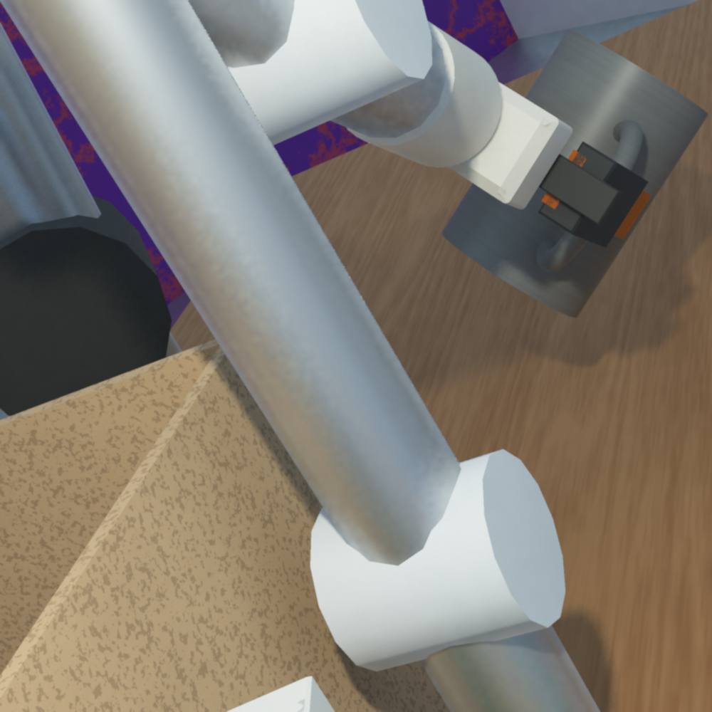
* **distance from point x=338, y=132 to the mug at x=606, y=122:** 369.6 cm.
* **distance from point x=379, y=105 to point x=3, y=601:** 25.5 cm.
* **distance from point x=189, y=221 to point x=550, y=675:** 18.3 cm.
